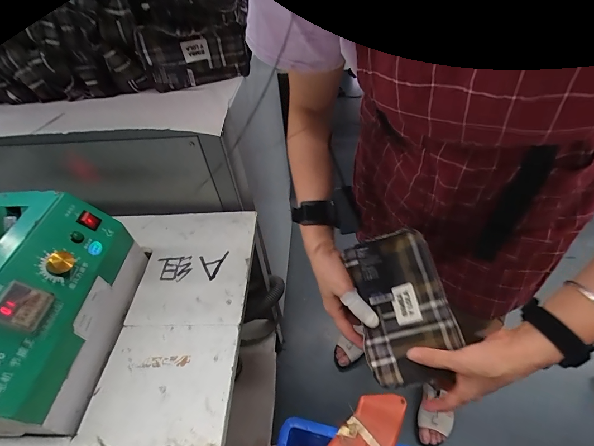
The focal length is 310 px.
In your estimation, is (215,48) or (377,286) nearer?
(377,286)

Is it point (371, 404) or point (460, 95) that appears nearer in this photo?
point (460, 95)

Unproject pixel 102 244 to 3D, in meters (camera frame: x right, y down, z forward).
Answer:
(-0.323, 0.036, 0.519)

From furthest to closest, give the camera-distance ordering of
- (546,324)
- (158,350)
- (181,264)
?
1. (181,264)
2. (158,350)
3. (546,324)

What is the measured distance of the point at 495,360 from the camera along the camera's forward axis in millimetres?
341

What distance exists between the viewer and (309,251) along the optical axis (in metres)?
0.459

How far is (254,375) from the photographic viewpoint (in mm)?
903

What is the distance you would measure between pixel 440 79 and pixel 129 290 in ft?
1.905

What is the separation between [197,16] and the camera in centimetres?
57.9

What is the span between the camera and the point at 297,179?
0.484m

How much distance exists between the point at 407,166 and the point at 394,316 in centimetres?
21.7

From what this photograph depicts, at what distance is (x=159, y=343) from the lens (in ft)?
1.656

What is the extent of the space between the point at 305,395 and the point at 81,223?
0.920 m

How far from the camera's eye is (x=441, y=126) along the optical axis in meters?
0.312

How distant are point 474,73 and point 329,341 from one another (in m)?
1.087

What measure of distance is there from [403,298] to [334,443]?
19.9 centimetres

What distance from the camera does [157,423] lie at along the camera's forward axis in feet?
1.384

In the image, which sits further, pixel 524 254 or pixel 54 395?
pixel 524 254

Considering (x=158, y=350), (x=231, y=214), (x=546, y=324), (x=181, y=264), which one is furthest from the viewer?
(x=231, y=214)

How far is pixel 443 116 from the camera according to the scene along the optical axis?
298 mm

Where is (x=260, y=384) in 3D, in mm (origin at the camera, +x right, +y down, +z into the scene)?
(-104, 463, 900)

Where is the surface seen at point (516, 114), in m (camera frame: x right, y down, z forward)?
(0.182, -0.089, 0.259)

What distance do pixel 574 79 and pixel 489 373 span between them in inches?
11.41
